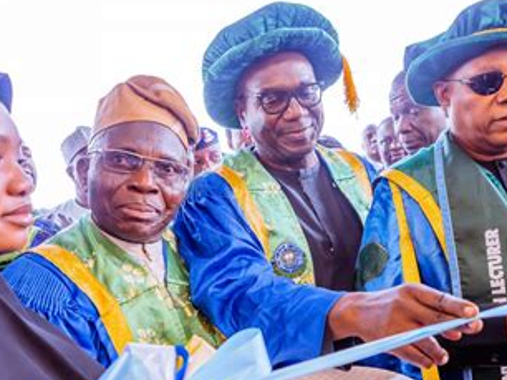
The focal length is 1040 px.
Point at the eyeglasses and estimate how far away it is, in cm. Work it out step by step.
Location: (138, 163)
Edges: (90, 153), (189, 175)
Apparent size = √((189 - 90)² + (175 - 153)²) = 101 px
Real size ≈ 17.6 cm
Depth = focal length × real size / apparent size = 1040 × 17.6 / 101 = 181.2 cm
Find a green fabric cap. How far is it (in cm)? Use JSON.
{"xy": [482, 38], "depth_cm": 195.9}
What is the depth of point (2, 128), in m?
1.414
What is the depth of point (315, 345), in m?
1.796
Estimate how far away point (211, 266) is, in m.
1.891
